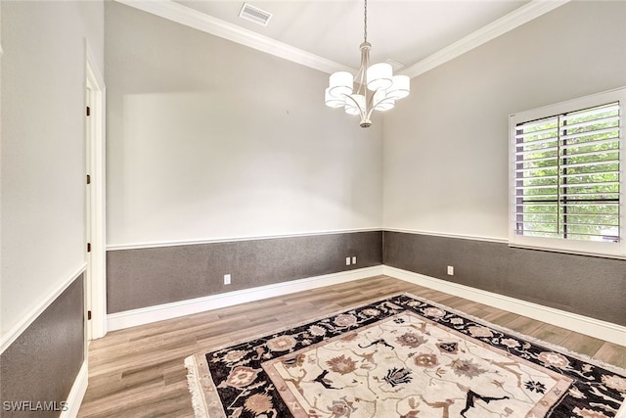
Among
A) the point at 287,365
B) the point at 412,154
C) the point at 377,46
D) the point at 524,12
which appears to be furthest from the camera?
the point at 412,154

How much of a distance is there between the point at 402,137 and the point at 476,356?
3.41 metres

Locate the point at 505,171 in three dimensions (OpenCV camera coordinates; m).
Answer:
(2.42, -0.47, 3.17)

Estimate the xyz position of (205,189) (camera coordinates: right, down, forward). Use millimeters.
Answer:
(-1318, -241, 3102)

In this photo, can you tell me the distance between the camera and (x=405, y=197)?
4387 mm

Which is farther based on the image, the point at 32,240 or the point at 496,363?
the point at 496,363

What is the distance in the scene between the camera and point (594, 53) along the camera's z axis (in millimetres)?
2506

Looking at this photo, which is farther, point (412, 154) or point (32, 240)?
point (412, 154)

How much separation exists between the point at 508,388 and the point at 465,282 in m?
1.99

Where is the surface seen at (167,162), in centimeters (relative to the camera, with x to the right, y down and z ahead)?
(-166, -53, 288)

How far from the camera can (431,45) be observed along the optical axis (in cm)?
363

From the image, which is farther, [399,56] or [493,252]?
[399,56]

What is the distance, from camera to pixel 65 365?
1.45 metres

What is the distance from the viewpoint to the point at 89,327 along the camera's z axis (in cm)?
248

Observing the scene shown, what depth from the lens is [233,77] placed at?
3.30m

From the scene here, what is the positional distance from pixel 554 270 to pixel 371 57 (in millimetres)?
3669

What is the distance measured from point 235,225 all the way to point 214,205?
0.38m

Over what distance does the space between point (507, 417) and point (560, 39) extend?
11.9 feet

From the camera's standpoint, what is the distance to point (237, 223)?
334cm

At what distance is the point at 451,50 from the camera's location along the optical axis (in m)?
3.66

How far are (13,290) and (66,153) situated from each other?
2.94ft

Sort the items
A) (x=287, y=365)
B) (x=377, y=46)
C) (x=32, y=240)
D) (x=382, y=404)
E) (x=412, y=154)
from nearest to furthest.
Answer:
1. (x=32, y=240)
2. (x=382, y=404)
3. (x=287, y=365)
4. (x=377, y=46)
5. (x=412, y=154)

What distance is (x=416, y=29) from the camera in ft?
10.8
